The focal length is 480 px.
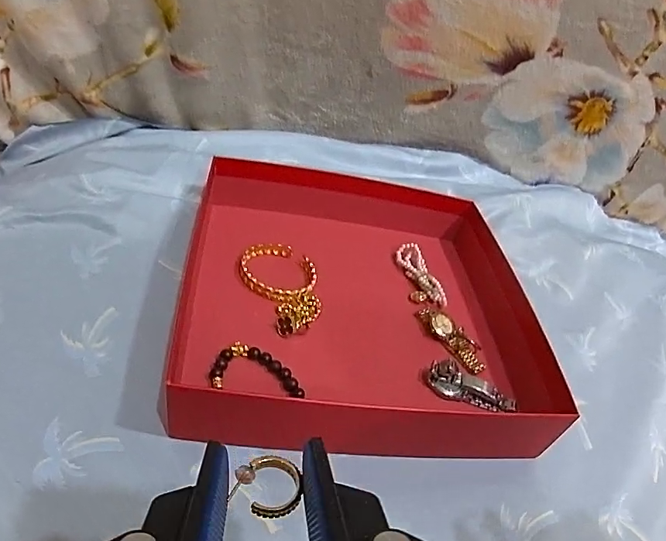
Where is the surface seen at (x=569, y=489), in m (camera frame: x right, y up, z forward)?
(0.165, -0.139, 0.268)

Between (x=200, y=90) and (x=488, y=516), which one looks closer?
(x=488, y=516)

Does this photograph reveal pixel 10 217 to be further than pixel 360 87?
No

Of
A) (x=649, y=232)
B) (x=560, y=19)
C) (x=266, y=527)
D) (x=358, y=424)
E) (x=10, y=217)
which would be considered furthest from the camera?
(x=649, y=232)

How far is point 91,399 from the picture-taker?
0.773 ft

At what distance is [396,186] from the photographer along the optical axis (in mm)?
422

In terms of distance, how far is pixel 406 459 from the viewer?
10.27 inches

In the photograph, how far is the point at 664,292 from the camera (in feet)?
1.571

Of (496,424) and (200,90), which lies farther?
(200,90)

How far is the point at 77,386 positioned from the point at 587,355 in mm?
402

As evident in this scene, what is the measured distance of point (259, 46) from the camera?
0.445m

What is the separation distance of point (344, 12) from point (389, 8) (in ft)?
0.144

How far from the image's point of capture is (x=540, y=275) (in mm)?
453

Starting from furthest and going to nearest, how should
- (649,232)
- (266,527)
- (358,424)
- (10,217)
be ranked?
1. (649,232)
2. (10,217)
3. (358,424)
4. (266,527)

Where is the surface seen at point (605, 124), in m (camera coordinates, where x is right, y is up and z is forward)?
(0.338, 0.185, 0.498)

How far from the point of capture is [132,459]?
215mm

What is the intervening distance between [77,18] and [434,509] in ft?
1.740

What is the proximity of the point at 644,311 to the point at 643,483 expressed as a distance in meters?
0.226

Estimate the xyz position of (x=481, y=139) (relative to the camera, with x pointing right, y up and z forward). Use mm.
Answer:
(178, 157, 535)

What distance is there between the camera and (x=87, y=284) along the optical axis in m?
0.306

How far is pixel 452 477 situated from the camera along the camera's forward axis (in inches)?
10.12

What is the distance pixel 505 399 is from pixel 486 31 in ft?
1.169

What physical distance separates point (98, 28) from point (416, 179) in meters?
0.372
